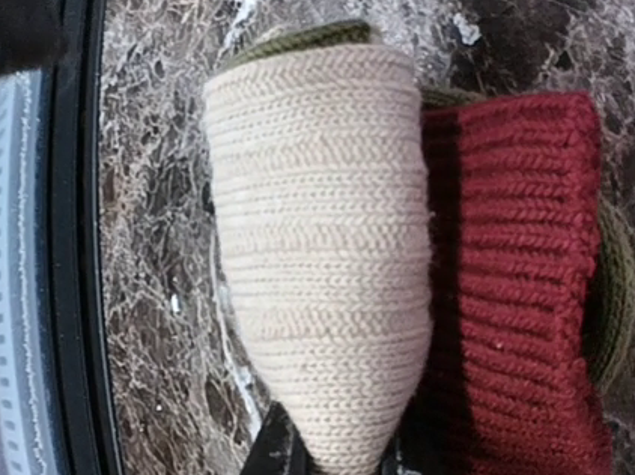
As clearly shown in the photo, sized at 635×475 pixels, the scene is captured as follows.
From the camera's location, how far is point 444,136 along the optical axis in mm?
74

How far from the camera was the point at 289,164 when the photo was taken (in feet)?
0.224

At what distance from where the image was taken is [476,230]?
0.226 feet

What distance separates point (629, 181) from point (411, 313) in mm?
45

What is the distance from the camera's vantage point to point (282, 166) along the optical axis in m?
0.069

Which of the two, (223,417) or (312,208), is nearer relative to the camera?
(312,208)

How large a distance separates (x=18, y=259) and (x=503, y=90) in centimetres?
21.5

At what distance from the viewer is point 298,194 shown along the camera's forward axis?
0.223 feet

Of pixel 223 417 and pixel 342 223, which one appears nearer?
pixel 342 223

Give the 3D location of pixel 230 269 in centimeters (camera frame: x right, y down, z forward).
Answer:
(-1.3, 0.5, 7.7)

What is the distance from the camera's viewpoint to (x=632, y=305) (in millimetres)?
62

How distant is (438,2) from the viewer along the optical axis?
9.9 centimetres

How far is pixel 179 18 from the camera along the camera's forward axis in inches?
5.99

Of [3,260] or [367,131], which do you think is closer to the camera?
[367,131]

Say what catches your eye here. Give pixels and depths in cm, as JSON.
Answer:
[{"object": "red ribbed cuff", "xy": [521, 298], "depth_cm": 6.3}, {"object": "cream sock", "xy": [316, 268], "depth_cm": 6.7}]

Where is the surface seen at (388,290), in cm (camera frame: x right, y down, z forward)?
(0.9, 0.7, 6.7)

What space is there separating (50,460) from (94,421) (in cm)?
4.8
